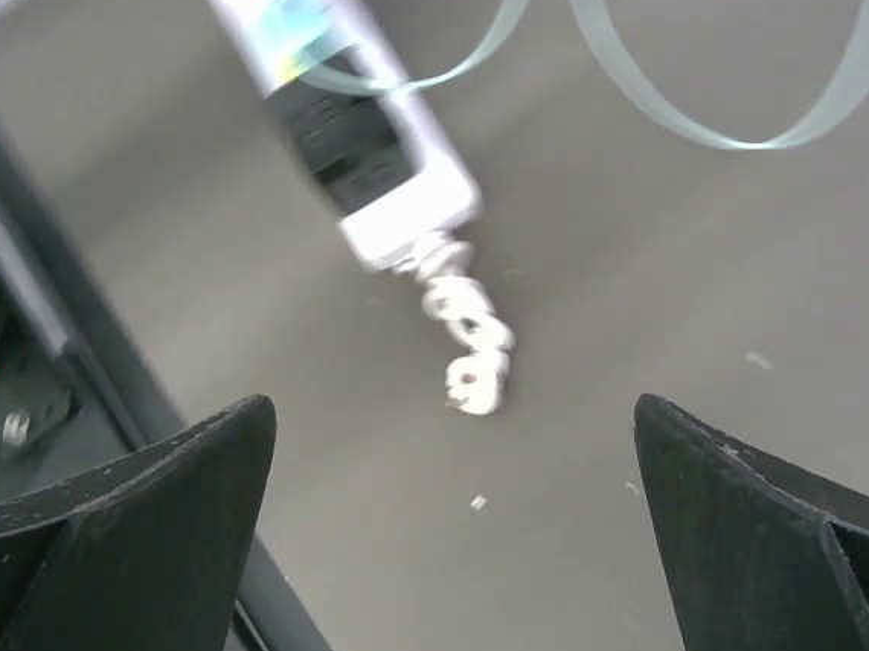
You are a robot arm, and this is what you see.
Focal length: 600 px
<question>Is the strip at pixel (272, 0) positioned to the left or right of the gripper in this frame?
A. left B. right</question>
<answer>A</answer>
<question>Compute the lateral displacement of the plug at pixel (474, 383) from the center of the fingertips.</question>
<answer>7 mm right.</answer>
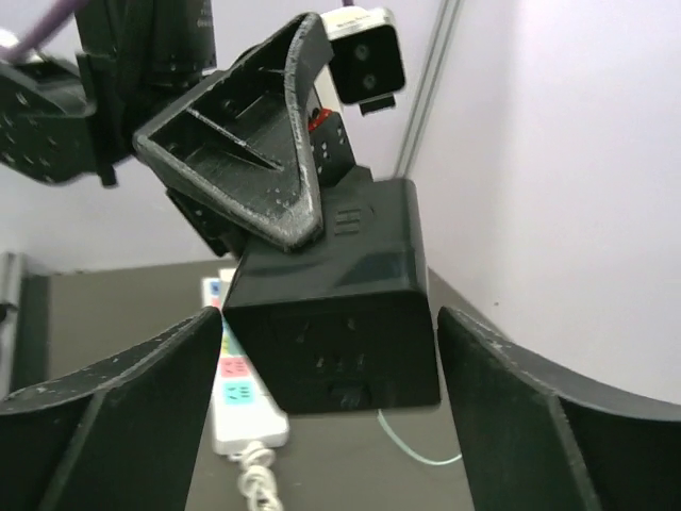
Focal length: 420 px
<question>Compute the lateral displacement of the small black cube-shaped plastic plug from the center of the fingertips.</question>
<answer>4 mm right.</answer>
